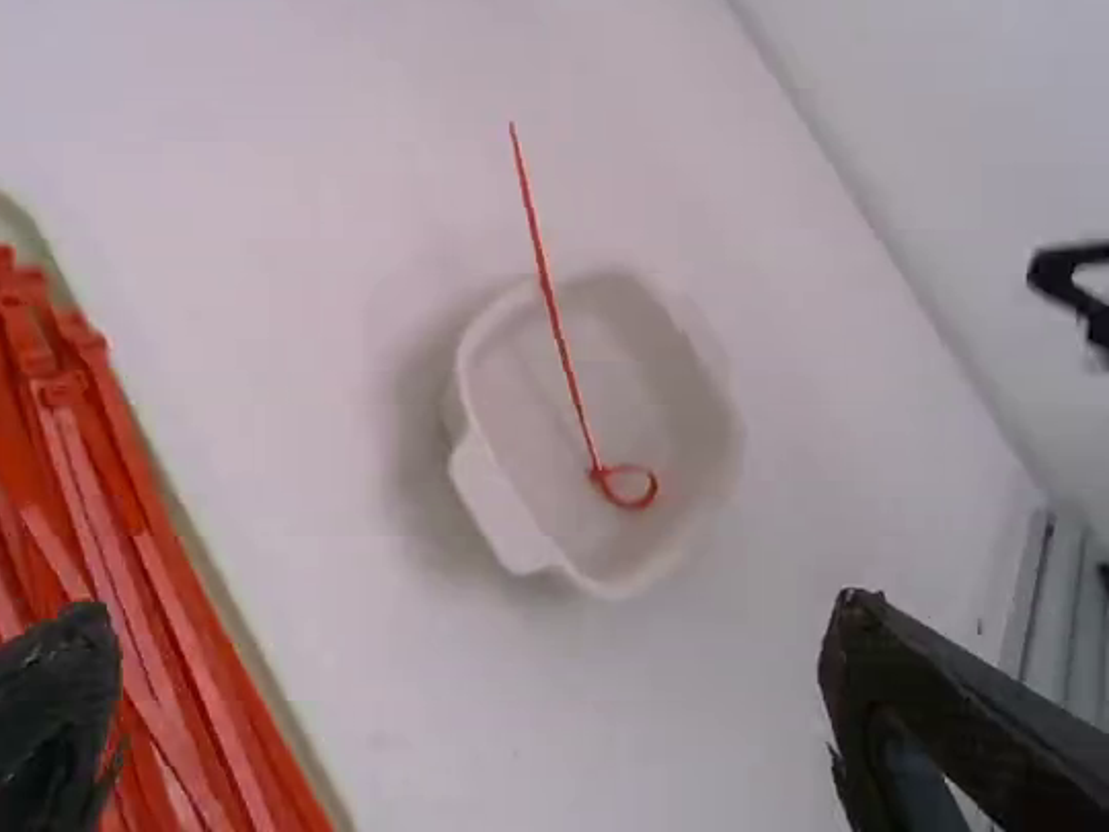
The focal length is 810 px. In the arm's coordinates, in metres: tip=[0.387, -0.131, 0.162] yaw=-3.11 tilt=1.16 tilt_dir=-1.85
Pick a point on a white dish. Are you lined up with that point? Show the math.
White dish: at (678, 403)
Where the gripper would land if lowered straight down: (83, 792)
Offset right in the image ≈ 0.273 m
Offset up in the image ≈ 0.212 m
Image right, in the arm's axes = (cos(yaw), sin(yaw)) = (cos(-3.11), sin(-3.11)) = (-1.000, -0.032)
Image up, in the arm's axes = (-sin(yaw), cos(yaw)) = (0.032, -1.000)
Move = offset right × image right + offset up × image up = 0.273 × (-1.000, -0.032) + 0.212 × (0.032, -1.000) = (-0.266, -0.221) m
Target = tip + move = (0.387, -0.131) + (-0.266, -0.221) = (0.121, -0.352) m
Length of the move = √((-0.266)² + (-0.221)²) = 0.346 m
Lined up (within 0.02 m)? 0.346 ≥ 0.02, so no
